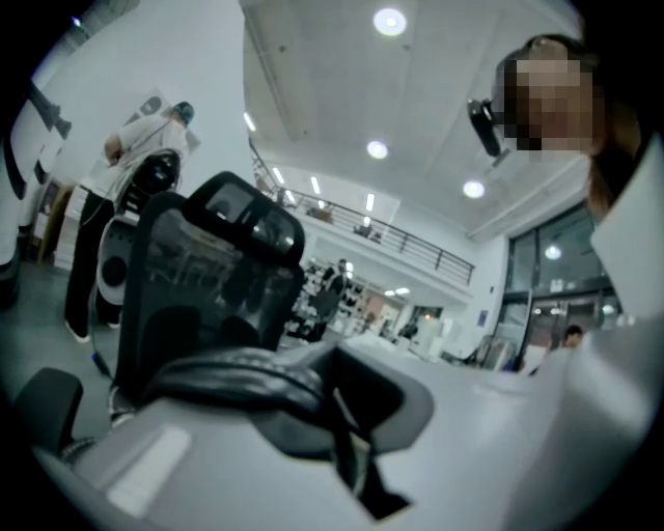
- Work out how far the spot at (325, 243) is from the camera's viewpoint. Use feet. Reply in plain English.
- Close to 15 feet.
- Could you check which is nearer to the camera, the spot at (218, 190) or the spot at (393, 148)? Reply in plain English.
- The spot at (218, 190), by the look of it.
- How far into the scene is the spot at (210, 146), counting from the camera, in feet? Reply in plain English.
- It's roughly 5 feet from the lens.
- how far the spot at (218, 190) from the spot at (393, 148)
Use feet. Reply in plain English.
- Roughly 16 feet in a straight line.
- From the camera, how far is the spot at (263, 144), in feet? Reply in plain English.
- The depth is 15 feet.
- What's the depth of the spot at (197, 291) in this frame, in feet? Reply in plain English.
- Maybe 1 foot.
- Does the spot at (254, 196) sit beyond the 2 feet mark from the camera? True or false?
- false
